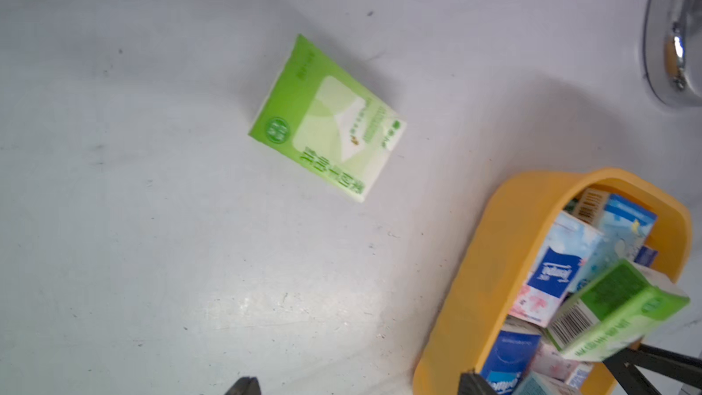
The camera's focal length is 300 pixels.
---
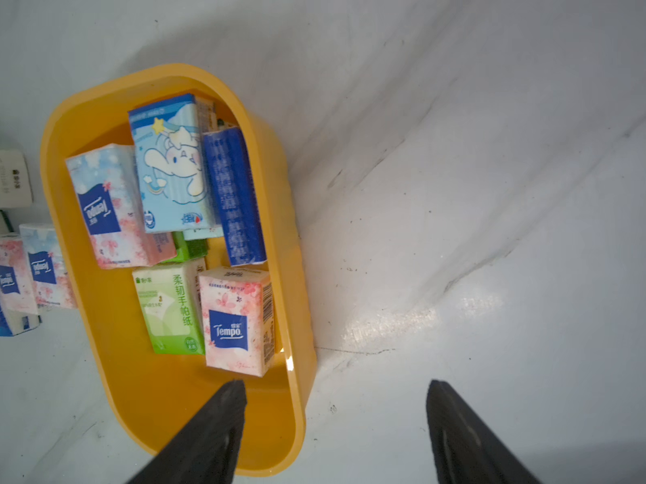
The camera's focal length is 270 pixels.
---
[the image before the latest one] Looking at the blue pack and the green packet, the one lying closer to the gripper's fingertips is the green packet.
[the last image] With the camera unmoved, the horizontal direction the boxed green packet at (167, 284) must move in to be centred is right.
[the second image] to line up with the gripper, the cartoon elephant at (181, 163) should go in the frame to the right.
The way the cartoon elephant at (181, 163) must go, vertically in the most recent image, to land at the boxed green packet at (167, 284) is down.
